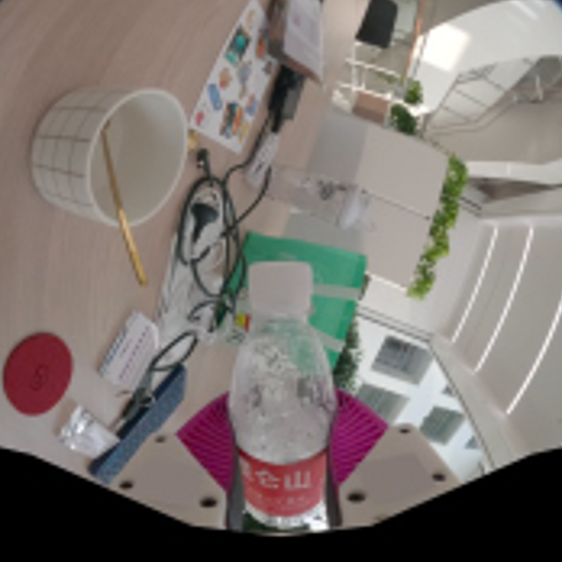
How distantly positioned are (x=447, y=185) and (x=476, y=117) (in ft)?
11.097

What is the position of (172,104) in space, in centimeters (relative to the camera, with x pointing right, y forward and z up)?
(-6.2, 12.9, 10.0)

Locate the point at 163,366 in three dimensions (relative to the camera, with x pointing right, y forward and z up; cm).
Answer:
(-18.7, 40.6, -13.6)

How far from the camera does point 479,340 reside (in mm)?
4637

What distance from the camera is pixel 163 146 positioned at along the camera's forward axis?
0.512 ft

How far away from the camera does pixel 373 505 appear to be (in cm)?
5.7

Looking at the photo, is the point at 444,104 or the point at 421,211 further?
the point at 444,104

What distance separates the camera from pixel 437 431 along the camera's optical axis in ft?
16.886

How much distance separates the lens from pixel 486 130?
393.6 centimetres

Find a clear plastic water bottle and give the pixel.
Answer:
[282,405]

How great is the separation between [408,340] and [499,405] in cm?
305.8

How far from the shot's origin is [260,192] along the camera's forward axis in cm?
49.4

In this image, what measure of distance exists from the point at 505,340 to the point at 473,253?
2857 mm

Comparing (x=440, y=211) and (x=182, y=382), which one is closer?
(x=182, y=382)

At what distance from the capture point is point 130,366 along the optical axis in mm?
292

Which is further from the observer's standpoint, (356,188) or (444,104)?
(444,104)

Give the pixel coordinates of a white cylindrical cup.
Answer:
(108,140)

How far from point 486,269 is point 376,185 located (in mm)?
5018

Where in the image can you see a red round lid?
[40,366]

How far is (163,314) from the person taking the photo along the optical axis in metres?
0.351

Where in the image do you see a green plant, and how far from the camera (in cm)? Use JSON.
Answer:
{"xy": [437, 218], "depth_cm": 253.0}
